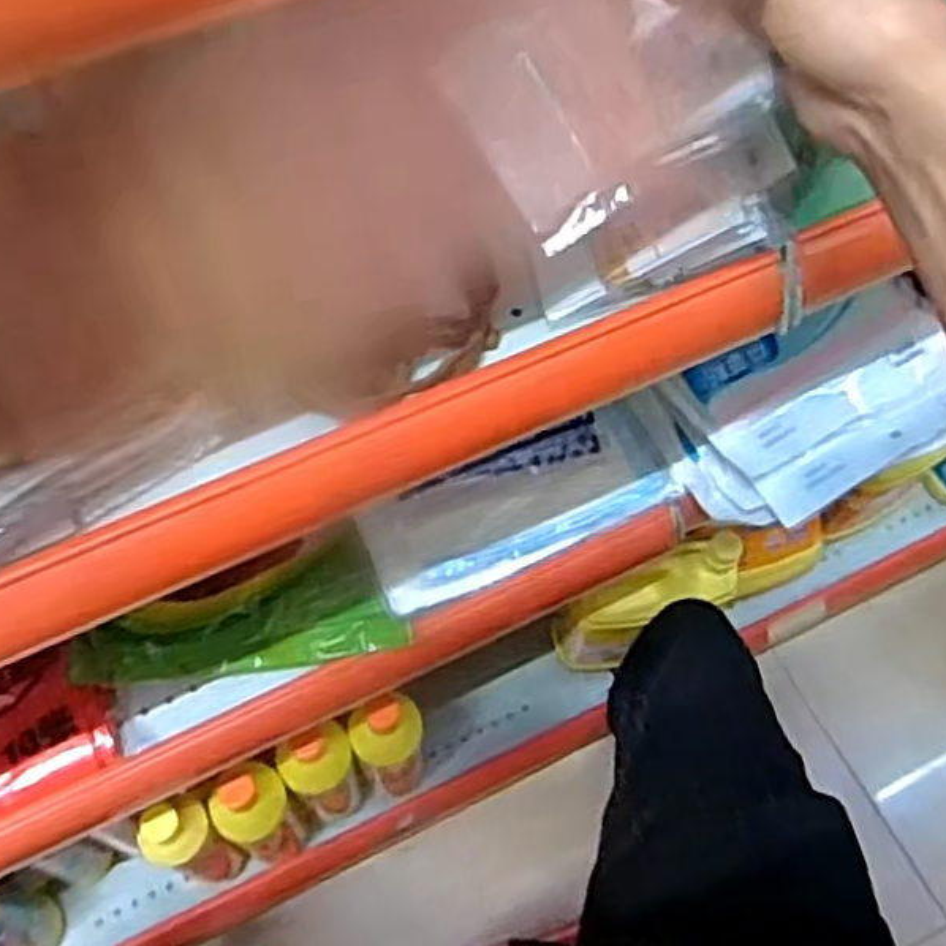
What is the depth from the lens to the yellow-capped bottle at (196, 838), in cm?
86.6
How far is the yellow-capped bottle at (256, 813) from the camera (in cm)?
88.3
